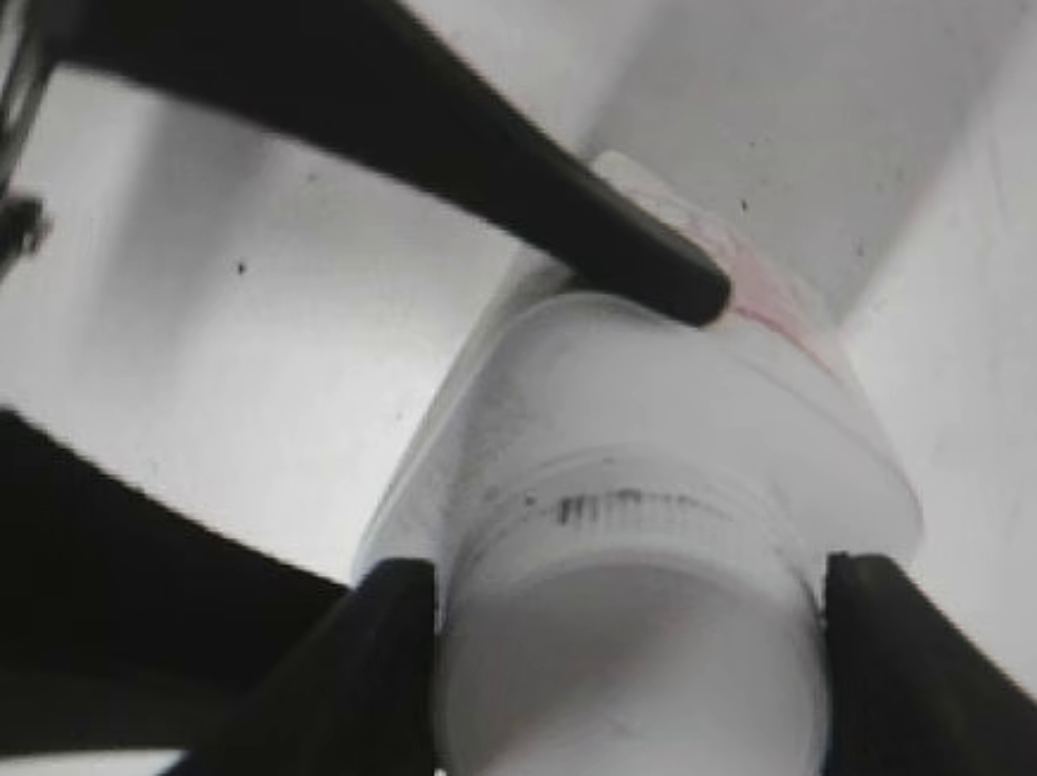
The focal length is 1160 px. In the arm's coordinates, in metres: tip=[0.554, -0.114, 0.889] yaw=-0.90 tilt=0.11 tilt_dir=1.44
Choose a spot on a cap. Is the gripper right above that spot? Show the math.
Cap: pixel (630, 708)
Going straight down, the gripper lands at: (634, 646)
Offset right in the picture ≈ 0.000 m
Offset up in the picture ≈ 0.002 m
Picture right, in the arm's axes = (cos(yaw), sin(yaw)) = (cos(-0.90), sin(-0.90)) = (0.622, -0.783)
Picture up, in the arm's axes = (-sin(yaw), cos(yaw)) = (0.783, 0.622)
Move = offset right × picture right + offset up × picture up = 0.000 × (0.622, -0.783) + 0.002 × (0.783, 0.622) = (0.002, 0.001) m
Target = tip + move = (0.554, -0.114) + (0.002, 0.001) = (0.556, -0.113) m
Distance to move = √(0.002² + 0.001²) = 0.002 m
Lined up (within 0.02 m)? 0.002 < 0.02, so yes
